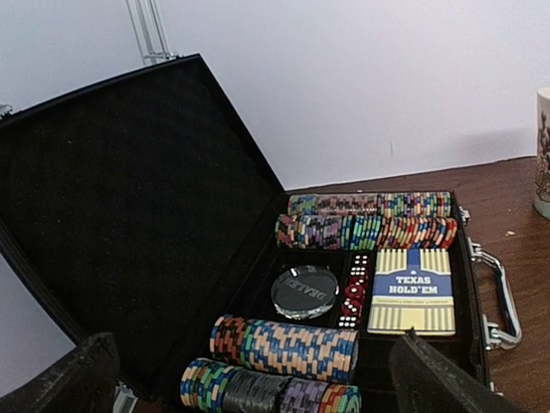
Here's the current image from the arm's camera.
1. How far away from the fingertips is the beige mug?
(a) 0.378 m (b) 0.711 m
(a) 0.378 m
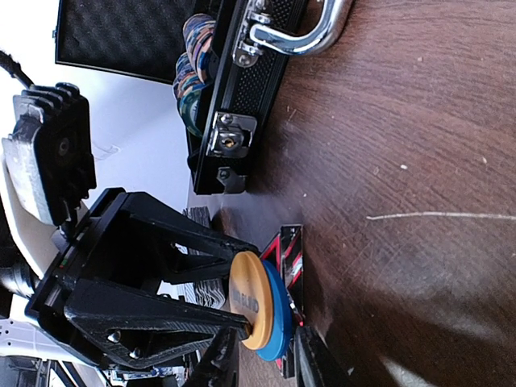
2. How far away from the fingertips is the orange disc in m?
0.021 m
